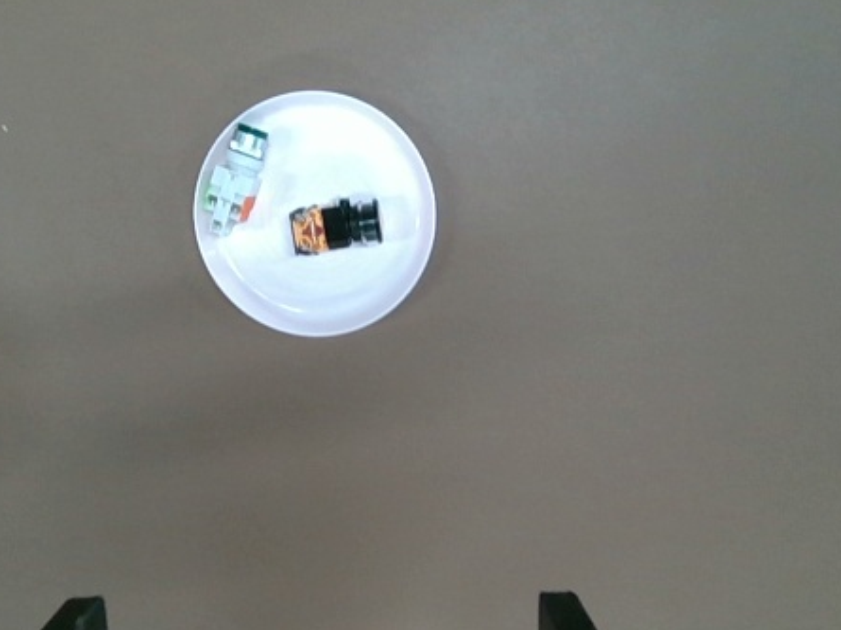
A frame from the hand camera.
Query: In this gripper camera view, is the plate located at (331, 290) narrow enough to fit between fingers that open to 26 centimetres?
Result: yep
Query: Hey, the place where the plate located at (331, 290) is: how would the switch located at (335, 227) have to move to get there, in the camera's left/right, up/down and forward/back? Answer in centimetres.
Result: left by 0.5 centimetres / down by 4.4 centimetres / forward by 3.7 centimetres
